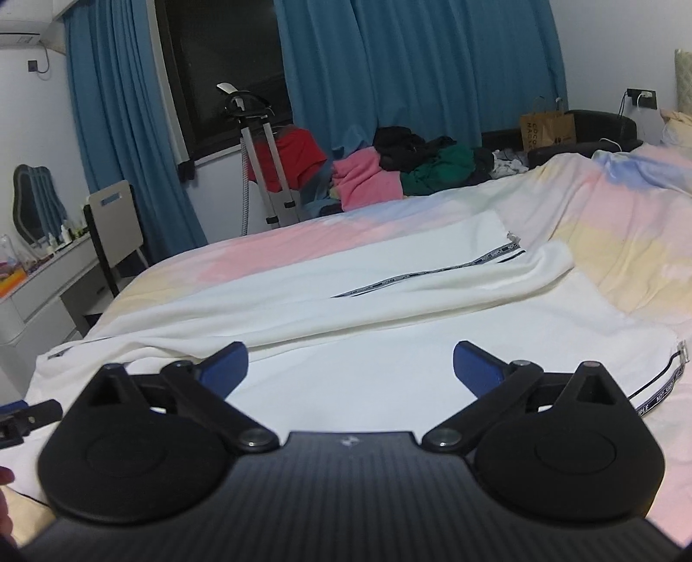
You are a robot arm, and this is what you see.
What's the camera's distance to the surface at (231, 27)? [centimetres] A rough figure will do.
147 cm.

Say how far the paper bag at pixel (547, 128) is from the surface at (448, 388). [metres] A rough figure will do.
1.44 m.

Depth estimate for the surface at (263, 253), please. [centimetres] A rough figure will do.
65 cm.

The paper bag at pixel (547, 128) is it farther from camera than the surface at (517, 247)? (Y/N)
Y.

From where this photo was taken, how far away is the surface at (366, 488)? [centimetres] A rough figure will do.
5 cm.

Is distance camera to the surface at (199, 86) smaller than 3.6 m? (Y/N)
Y.

